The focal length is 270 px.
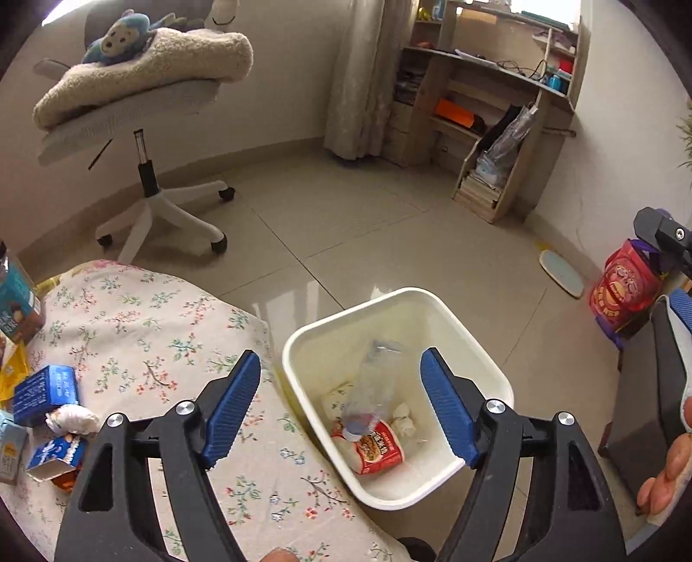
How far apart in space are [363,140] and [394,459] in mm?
1302

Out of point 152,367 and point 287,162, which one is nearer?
point 152,367

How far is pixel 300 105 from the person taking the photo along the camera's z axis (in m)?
1.13

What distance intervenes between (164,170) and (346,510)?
1329 millimetres

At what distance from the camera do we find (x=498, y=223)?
1.10 meters

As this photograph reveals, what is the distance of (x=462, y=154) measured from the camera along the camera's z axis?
4.487 ft

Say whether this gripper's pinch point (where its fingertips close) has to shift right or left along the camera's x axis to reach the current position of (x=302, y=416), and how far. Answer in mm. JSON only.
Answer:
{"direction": "left", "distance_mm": 39}

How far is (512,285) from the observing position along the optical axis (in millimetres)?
808

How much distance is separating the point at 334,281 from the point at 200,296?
42.9cm

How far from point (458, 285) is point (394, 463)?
0.57m

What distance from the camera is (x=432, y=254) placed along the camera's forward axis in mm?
859

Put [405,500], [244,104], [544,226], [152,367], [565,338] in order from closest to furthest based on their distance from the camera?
[405,500]
[152,367]
[565,338]
[244,104]
[544,226]

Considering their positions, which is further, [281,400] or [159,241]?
[159,241]

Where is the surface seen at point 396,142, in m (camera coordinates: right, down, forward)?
(0.304, -0.789, 1.292)

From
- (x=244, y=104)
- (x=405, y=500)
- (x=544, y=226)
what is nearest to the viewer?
(x=405, y=500)

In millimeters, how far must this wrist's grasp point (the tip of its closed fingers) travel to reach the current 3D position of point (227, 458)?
171

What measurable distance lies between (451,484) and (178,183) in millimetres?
1452

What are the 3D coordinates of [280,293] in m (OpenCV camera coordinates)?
(-0.155, 0.018, 0.671)

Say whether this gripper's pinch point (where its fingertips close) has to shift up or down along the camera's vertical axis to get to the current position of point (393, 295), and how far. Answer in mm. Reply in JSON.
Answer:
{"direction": "up", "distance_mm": 24}

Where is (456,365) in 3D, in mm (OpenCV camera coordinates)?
(162, 110, 336)

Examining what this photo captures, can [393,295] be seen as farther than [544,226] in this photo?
No

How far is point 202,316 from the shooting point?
0.29 meters

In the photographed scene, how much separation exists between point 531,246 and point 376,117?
3.222 ft

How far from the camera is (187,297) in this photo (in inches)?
13.12

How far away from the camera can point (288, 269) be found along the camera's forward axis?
2.403 ft

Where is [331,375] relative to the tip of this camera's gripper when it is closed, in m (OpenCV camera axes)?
(-0.015, 0.099, 0.257)

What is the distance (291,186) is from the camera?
1.06 m
